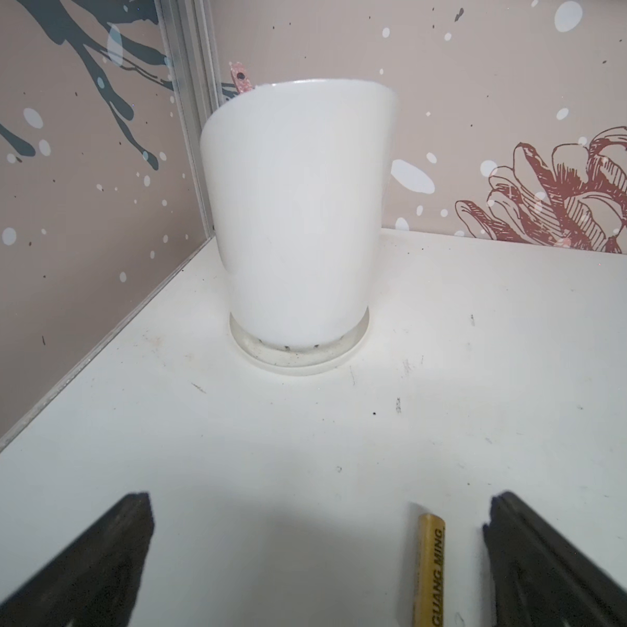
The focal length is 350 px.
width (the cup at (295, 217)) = 10.9 cm
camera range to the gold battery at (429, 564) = 16.1 cm
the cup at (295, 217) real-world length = 17.6 cm
